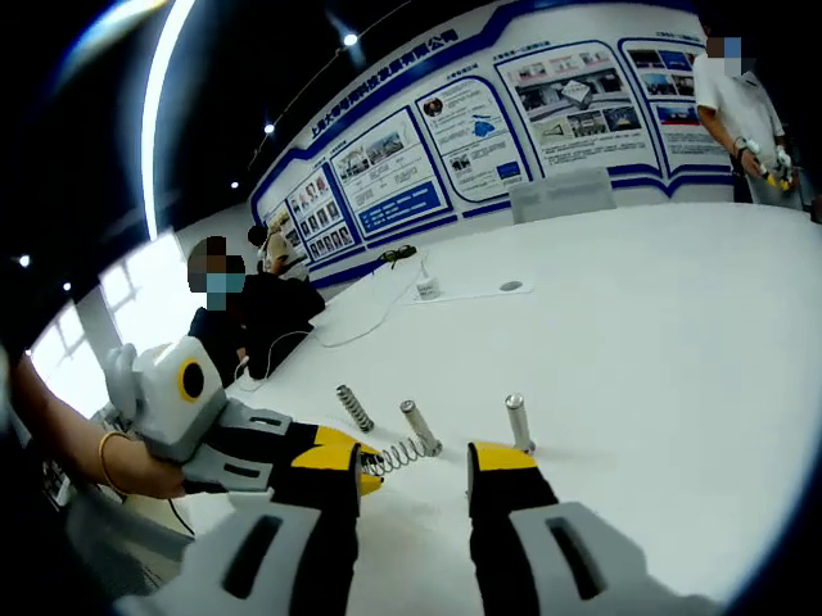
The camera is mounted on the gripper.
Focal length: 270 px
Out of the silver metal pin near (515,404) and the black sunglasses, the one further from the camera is the black sunglasses.
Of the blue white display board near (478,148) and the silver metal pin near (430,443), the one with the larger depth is the blue white display board.
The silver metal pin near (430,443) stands 5.7 centimeters high.
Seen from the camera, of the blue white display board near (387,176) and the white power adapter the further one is the blue white display board.
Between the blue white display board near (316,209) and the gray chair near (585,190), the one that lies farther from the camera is the blue white display board.
